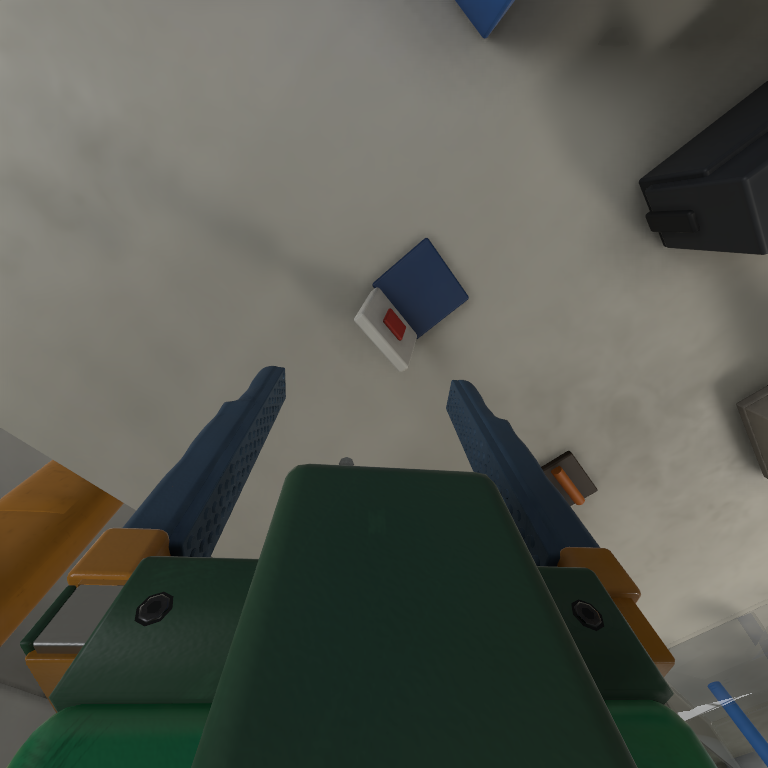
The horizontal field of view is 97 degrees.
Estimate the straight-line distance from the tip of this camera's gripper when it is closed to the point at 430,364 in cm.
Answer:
10.6

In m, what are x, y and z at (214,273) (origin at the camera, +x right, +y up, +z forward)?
(-0.114, 0.074, 0.226)

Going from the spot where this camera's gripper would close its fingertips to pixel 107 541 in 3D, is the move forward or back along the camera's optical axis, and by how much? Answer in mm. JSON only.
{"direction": "back", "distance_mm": 102}

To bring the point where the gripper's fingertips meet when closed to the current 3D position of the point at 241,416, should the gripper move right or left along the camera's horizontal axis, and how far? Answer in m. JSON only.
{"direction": "left", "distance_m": 0.042}

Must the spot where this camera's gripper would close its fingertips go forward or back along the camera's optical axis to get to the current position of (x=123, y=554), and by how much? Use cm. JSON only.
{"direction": "back", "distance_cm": 10.4}

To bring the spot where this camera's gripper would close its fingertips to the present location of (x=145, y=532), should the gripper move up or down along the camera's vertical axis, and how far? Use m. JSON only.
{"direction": "down", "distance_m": 0.028}

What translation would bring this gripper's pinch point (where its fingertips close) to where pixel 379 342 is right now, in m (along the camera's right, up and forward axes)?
(0.005, 0.028, 0.037)

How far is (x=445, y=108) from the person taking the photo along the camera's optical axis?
0.195m

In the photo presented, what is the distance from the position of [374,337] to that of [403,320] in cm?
4.1

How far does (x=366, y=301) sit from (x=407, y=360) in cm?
4.6

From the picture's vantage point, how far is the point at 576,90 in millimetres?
195

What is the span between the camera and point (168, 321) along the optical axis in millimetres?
238

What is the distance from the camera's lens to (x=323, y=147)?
0.656 feet

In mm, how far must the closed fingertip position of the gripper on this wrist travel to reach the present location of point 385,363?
94

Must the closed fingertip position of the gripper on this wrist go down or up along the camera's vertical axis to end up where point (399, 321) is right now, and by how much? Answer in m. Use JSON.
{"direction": "up", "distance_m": 0.044}

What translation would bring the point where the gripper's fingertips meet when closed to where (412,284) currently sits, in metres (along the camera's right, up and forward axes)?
(0.027, 0.071, 0.063)

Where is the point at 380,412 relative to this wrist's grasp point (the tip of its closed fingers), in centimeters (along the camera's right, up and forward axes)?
(0.5, -2.1, 11.1)

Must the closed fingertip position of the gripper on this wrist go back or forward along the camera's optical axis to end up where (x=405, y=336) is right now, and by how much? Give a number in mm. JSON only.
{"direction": "forward", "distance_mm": 60}

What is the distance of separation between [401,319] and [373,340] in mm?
39

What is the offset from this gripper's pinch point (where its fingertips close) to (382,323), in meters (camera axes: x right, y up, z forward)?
(0.007, 0.040, 0.042)
